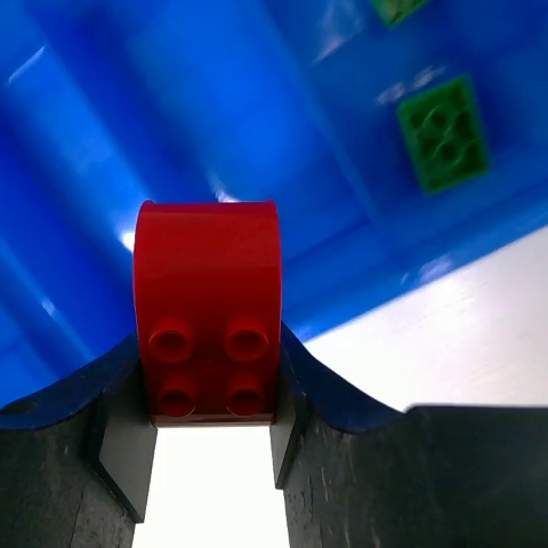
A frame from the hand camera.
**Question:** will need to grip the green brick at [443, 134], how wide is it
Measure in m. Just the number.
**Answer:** 0.035

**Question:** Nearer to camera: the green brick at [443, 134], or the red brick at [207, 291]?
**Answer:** red brick

